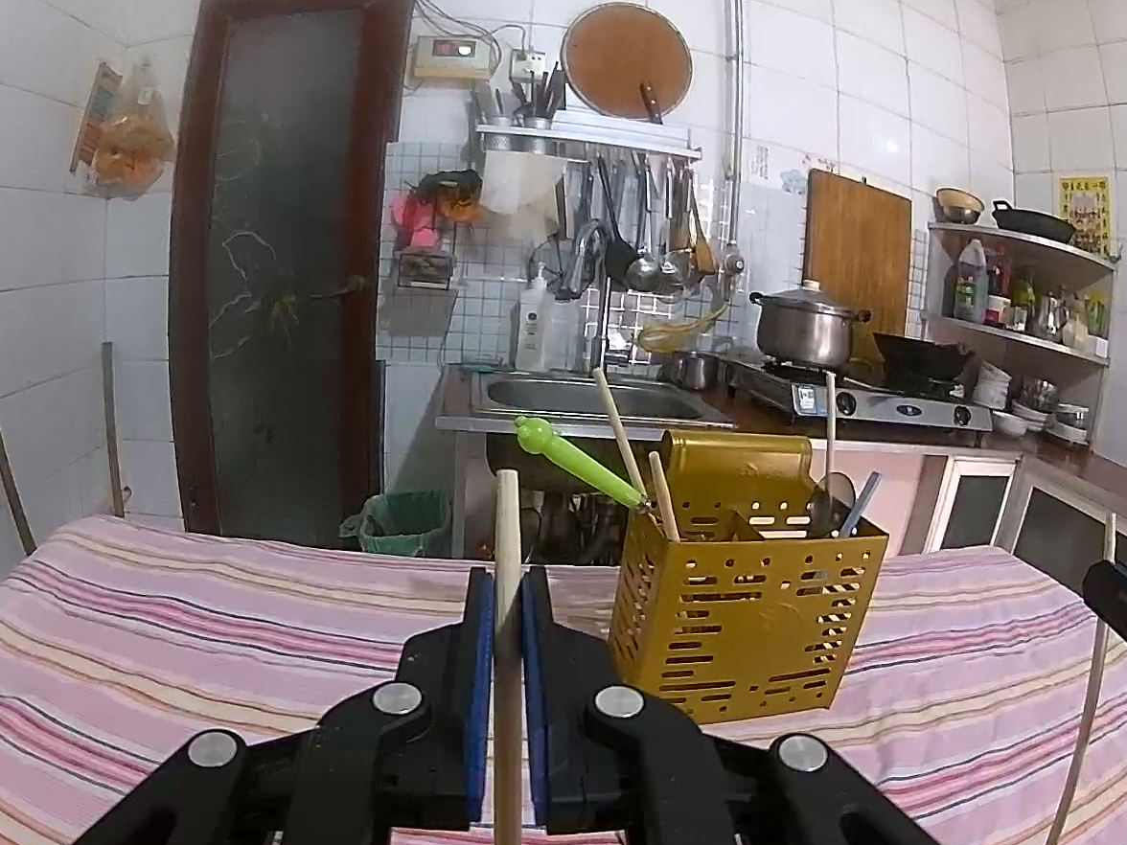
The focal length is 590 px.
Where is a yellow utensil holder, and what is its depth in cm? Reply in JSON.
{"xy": [737, 627], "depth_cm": 30.4}
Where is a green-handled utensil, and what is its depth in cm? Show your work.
Position in the image: (584, 464)
Edge pixels: (514, 420), (631, 508)
Size in pixels = √((631 − 514)² + (508 − 420)²) = 146 px
True size ≈ 8.1 cm
Distance from the camera = focal length × true size / size in pixels = 590 × 8.1 / 146 = 32.7 cm
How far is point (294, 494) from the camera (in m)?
1.683
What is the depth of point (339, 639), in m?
0.377
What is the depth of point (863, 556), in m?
0.301
